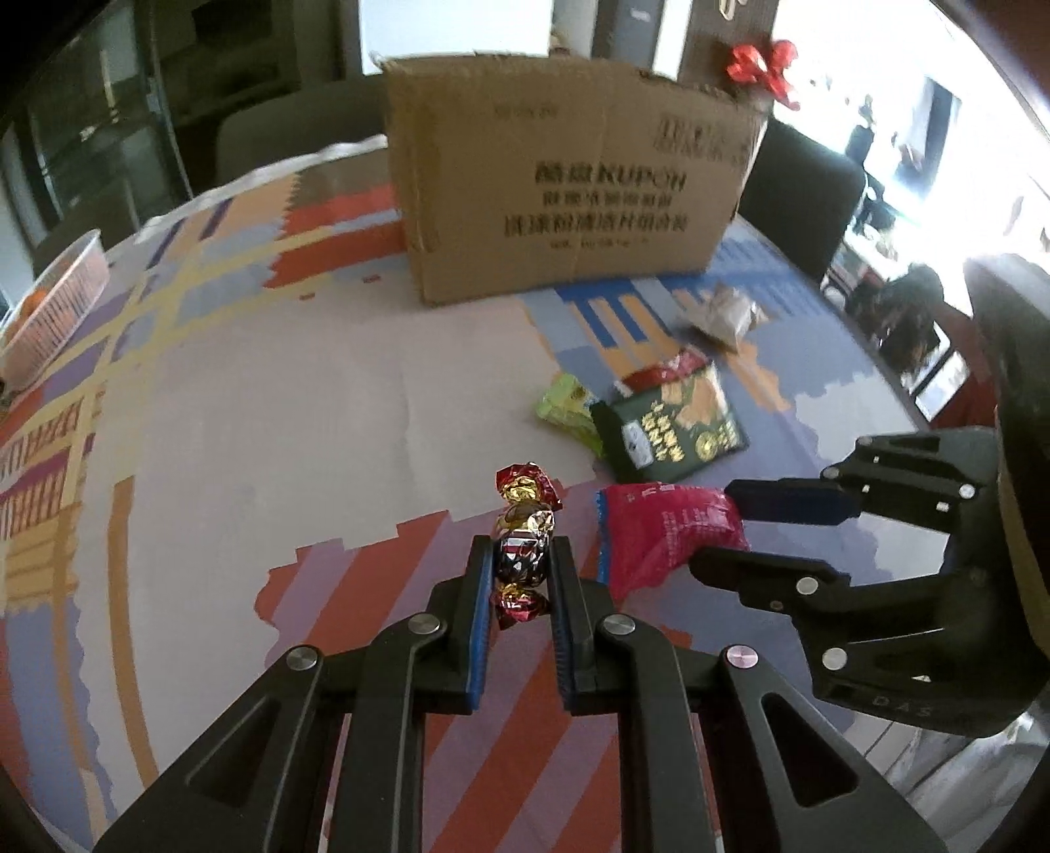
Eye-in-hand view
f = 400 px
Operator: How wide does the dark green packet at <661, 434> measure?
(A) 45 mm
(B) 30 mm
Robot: (A)
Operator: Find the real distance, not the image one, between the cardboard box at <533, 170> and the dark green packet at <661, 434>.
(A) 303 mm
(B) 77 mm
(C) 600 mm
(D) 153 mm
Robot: (D)
